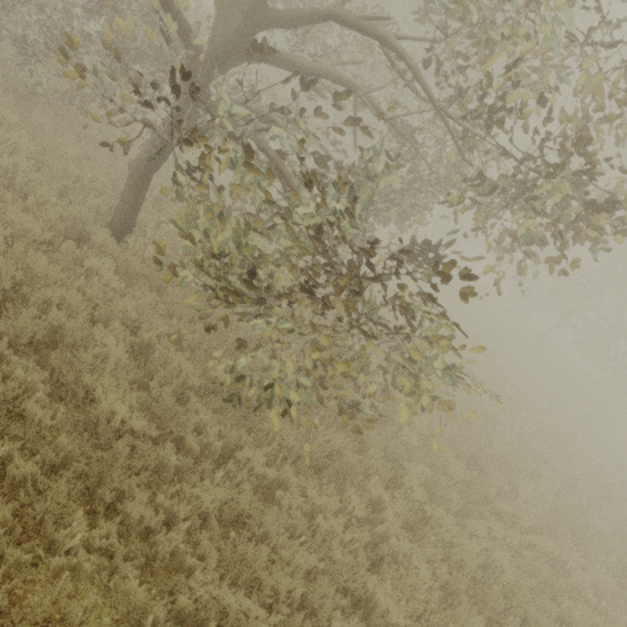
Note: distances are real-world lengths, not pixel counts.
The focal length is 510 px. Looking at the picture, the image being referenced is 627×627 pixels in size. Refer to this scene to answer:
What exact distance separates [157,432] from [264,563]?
6.16 feet

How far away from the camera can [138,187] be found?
9045 millimetres

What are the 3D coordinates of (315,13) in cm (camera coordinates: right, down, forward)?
(2, -411, 762)

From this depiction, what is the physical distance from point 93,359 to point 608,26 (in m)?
6.22

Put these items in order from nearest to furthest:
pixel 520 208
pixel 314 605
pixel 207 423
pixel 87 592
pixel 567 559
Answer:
pixel 87 592 < pixel 314 605 < pixel 207 423 < pixel 520 208 < pixel 567 559

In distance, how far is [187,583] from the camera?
4.52 m

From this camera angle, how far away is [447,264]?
4869 mm

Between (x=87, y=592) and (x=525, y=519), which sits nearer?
(x=87, y=592)

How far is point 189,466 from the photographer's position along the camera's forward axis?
5.67 m

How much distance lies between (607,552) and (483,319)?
15.5 meters

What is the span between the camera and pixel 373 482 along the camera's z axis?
751 cm

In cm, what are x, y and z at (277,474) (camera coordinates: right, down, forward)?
(-47, 213, 651)

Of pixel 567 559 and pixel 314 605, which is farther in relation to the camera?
pixel 567 559

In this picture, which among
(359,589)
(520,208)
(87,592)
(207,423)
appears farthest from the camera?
(520,208)

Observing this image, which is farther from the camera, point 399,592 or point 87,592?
point 399,592

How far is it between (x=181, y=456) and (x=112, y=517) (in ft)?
3.44

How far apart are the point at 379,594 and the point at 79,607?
10.5 feet

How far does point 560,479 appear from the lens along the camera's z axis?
12.7 meters

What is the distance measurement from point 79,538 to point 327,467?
4.31m

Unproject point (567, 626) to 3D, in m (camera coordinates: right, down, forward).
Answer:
(4.07, 5.04, 7.78)

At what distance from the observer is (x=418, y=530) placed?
7.77m

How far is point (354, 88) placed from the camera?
9.02 metres

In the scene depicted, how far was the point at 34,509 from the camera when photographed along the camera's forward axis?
4.45m
